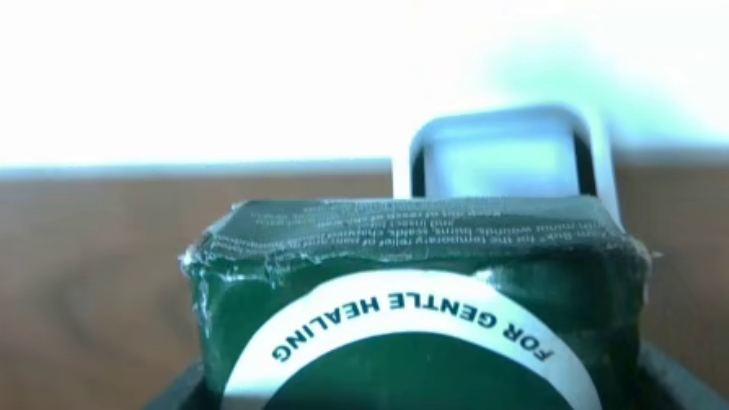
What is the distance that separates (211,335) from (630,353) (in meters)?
0.055

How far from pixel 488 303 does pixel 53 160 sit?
17.47 inches

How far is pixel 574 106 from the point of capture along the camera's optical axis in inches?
8.86

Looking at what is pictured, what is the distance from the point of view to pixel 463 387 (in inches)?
2.63

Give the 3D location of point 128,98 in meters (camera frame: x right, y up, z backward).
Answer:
(-0.151, 0.068, -0.348)

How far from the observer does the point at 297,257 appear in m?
0.067

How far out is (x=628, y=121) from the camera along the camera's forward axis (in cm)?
28.2

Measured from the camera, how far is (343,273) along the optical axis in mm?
66

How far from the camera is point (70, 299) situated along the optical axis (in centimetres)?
34.7

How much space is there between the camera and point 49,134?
399mm

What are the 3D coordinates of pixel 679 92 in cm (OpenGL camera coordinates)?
(16.2, 5.8, -25.8)

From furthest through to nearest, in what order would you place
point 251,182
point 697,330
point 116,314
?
point 251,182
point 116,314
point 697,330

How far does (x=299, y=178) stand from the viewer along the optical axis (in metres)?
0.356

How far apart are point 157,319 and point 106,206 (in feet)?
0.363

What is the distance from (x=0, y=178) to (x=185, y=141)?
0.175 metres

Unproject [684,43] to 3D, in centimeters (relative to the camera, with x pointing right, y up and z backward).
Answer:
(15.0, 7.6, -23.4)

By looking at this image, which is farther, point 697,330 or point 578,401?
point 697,330

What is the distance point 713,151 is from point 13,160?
0.500 metres

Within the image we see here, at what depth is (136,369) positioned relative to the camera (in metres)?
0.305

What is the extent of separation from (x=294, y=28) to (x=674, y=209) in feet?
0.740

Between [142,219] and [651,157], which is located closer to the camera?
[651,157]

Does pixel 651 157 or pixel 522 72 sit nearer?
pixel 522 72

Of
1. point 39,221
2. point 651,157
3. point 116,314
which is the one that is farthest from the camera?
point 39,221
